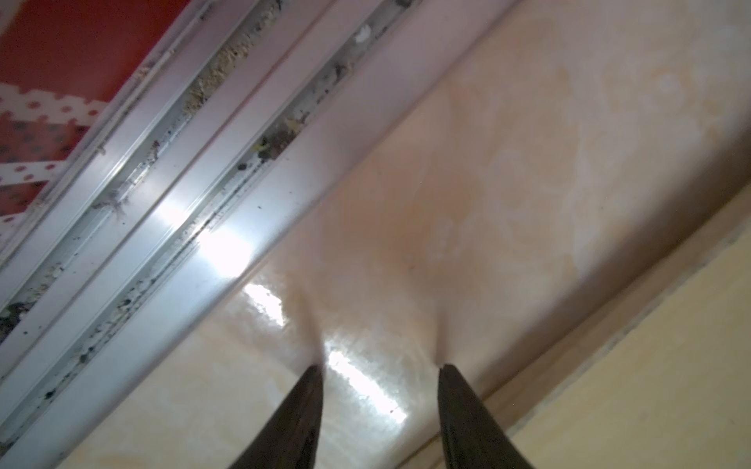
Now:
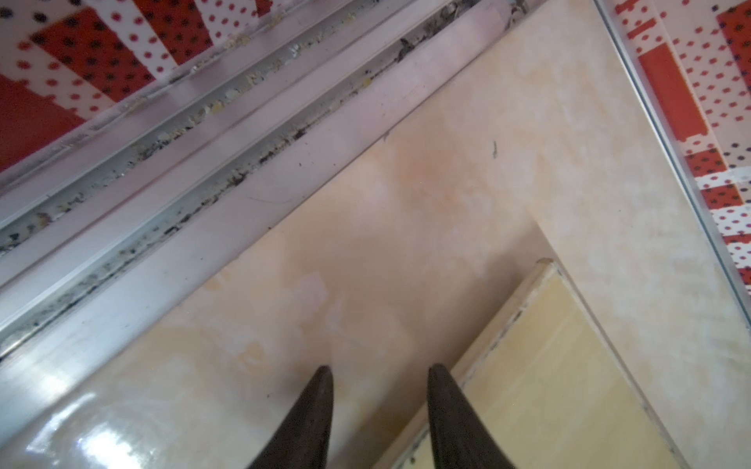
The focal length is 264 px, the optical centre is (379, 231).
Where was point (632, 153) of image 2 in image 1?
out of view
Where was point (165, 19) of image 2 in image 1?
moved
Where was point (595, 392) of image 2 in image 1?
out of view
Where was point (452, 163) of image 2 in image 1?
out of view
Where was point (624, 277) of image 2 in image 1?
out of view
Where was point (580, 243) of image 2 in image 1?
out of view
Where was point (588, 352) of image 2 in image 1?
out of view
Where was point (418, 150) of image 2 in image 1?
out of view
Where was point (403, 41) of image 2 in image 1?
out of view
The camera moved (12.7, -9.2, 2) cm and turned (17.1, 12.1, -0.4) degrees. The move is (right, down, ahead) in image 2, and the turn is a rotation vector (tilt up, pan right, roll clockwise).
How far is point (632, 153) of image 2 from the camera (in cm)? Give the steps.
Same point in image 1: out of view, so can't triangulate
Estimated depth ≈ 15.2 cm
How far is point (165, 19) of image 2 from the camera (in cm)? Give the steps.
Same point in image 1: it moved, so can't triangulate
Estimated depth ≈ 10.4 cm
